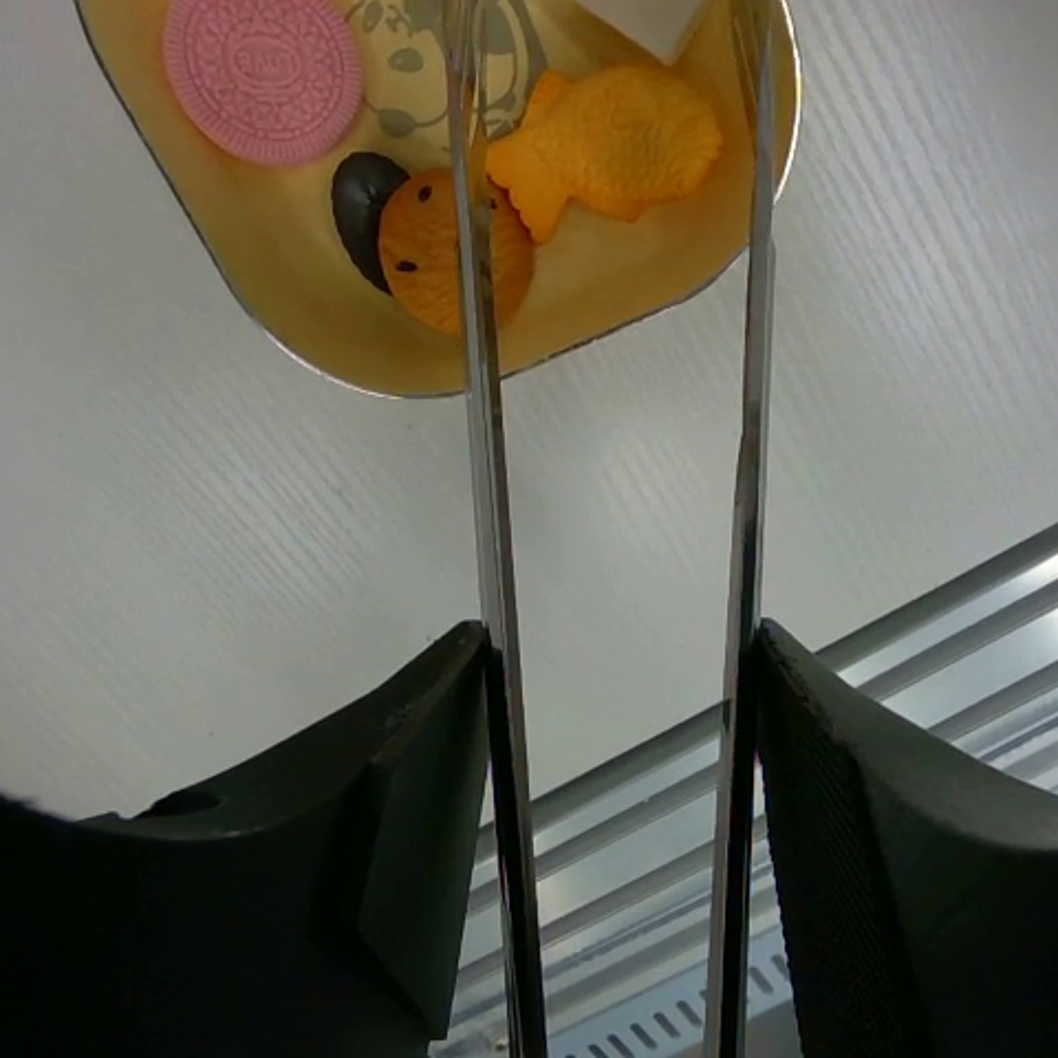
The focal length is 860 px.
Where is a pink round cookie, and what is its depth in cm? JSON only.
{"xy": [263, 71], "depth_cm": 20.2}
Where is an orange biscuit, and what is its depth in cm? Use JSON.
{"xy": [622, 142], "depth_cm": 21.3}
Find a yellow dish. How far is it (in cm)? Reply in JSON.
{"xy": [607, 274], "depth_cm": 22.4}
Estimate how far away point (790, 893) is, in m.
0.113
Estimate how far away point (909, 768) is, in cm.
8.4
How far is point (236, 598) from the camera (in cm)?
27.1
